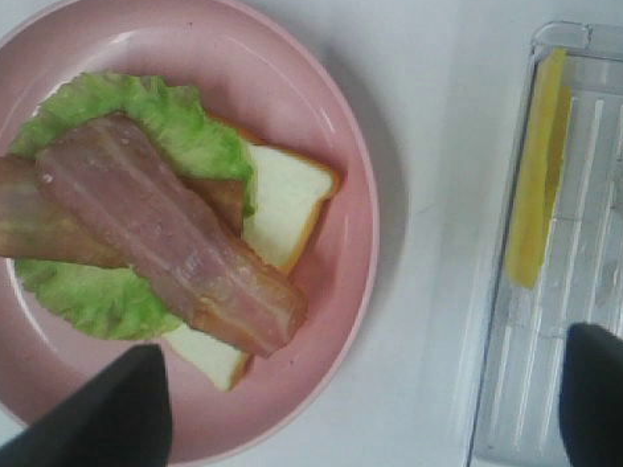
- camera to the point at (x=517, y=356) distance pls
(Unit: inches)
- 11.5 in.
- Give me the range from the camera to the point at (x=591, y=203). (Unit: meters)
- 0.282 m from the camera.
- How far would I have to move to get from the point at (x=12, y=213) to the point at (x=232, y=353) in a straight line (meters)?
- Approximately 0.113 m.
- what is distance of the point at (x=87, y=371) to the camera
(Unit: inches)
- Depth: 12.6 in.
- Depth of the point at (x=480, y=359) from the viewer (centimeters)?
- Depth: 29.7 cm.
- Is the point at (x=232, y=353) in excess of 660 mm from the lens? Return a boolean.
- false
